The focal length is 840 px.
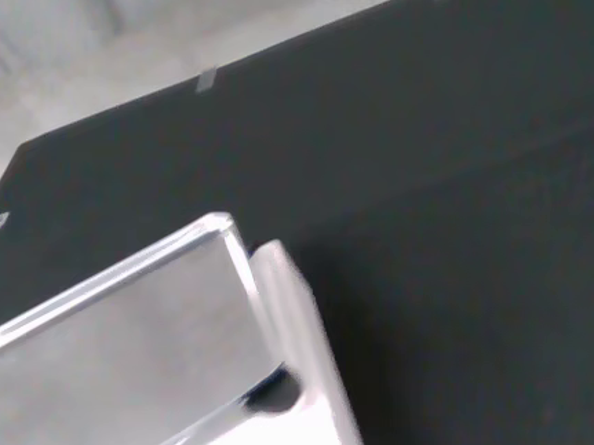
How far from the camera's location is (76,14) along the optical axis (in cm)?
99.6

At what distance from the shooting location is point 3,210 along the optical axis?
32.68 inches

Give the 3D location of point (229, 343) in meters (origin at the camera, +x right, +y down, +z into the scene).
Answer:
(-0.035, 0.063, 0.444)

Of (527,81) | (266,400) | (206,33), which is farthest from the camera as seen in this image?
(206,33)

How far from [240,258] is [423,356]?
0.121 meters

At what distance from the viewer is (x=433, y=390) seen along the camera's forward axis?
444 millimetres

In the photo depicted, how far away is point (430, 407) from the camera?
1.436ft

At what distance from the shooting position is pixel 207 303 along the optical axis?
478 millimetres

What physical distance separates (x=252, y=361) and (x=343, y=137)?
0.287 metres

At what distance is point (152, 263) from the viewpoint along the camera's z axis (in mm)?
536

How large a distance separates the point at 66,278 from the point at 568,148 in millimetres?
398

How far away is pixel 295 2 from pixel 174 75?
0.581ft

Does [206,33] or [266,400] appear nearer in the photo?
[266,400]

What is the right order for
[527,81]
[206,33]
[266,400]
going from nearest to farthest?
[266,400] < [527,81] < [206,33]

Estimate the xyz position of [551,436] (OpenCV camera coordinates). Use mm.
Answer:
(119, 100, 395)

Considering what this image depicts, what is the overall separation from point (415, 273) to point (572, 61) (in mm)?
223

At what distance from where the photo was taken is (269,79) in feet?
2.647

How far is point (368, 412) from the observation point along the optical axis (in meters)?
0.452

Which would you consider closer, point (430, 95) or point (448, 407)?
point (448, 407)

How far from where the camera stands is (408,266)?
0.524 metres

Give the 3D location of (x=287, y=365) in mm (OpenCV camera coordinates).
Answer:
(-5, 70, 416)

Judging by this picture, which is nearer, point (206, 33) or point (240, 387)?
point (240, 387)

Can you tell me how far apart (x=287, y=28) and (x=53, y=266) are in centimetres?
40.7
